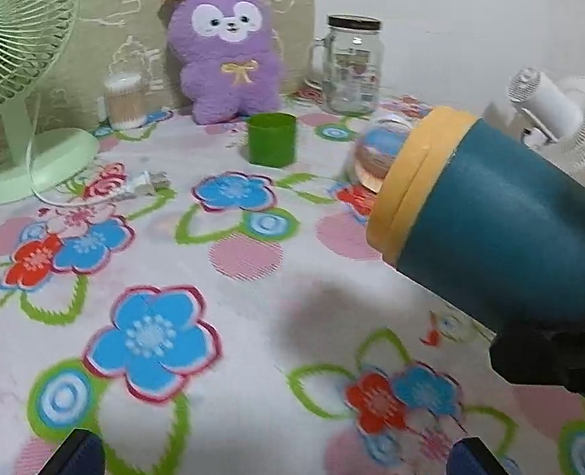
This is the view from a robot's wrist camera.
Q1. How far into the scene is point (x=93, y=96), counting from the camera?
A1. Depth: 53.0 cm.

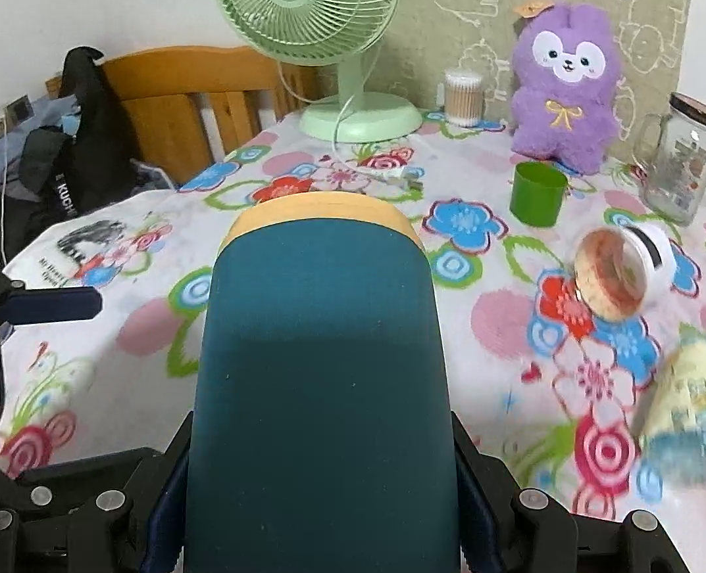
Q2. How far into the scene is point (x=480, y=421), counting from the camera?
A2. Depth: 22.2 cm.

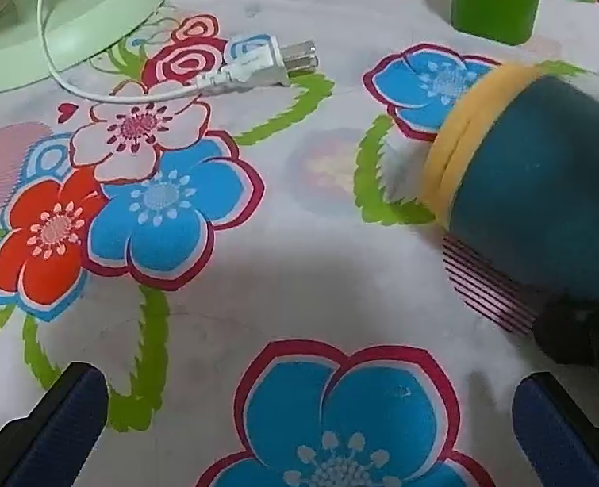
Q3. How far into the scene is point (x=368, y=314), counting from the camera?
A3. Depth: 15.4 cm.

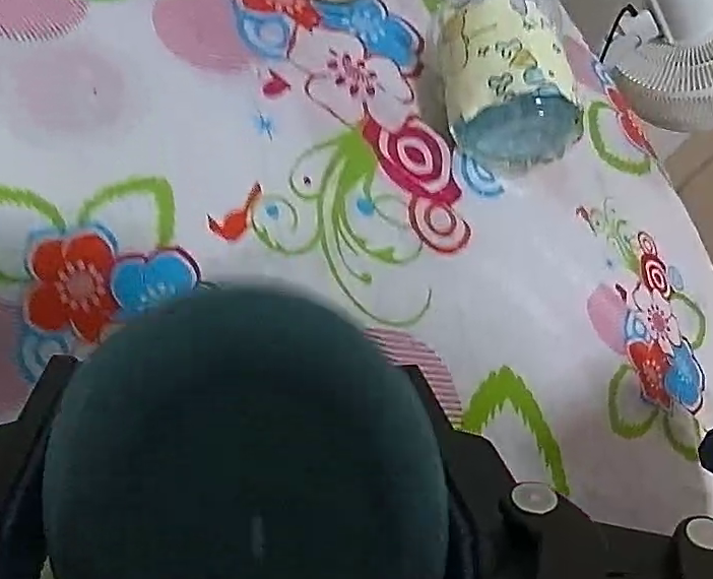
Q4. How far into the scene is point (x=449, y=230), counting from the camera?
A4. Depth: 27.8 cm.

